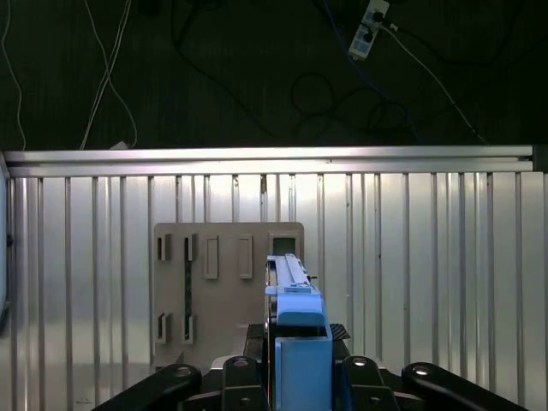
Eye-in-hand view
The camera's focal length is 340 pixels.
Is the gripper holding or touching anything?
No object can be seen held in the gripper, though it overlaps the edge of the board in view and contact is hard to judge.
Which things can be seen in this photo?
A blue and black gripper, a grey-brown board with raised blocks and slots, a ribbed metal table, several cables and a white power strip.
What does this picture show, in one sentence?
A blue and black gripper is above a ribbed silver metal surface with a flat grey-brown board on it, and cables lie on the dark floor beyond.
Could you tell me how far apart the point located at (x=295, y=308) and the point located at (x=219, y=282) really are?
35.6 cm
